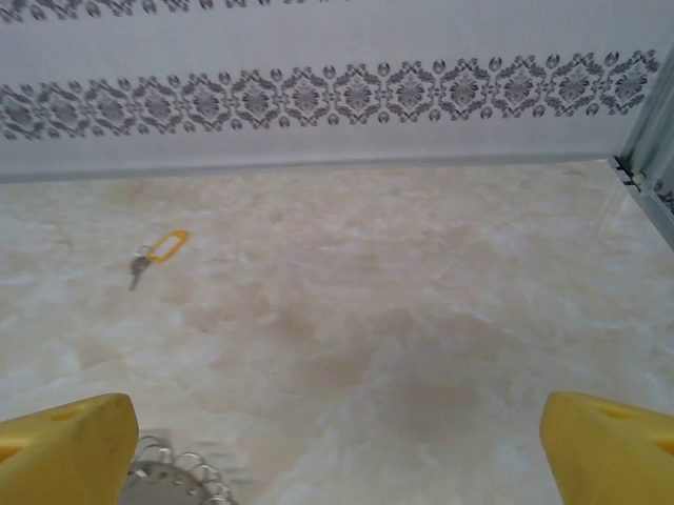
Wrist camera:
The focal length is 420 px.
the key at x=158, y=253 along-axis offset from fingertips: 30.5 centimetres.
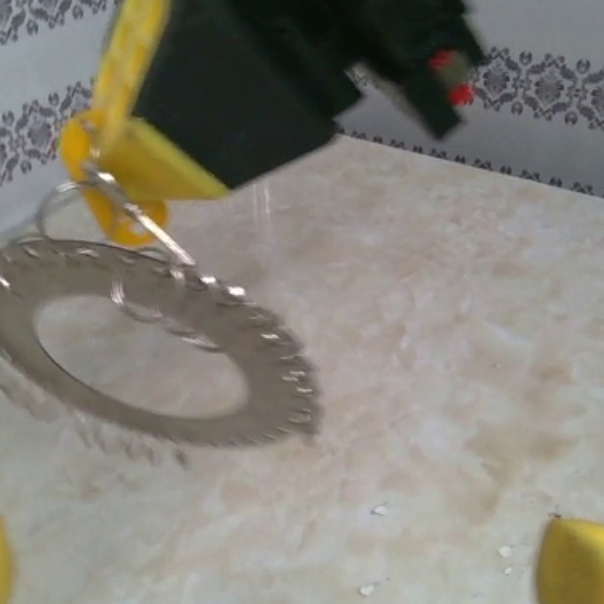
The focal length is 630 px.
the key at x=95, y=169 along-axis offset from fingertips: 10.6 centimetres.
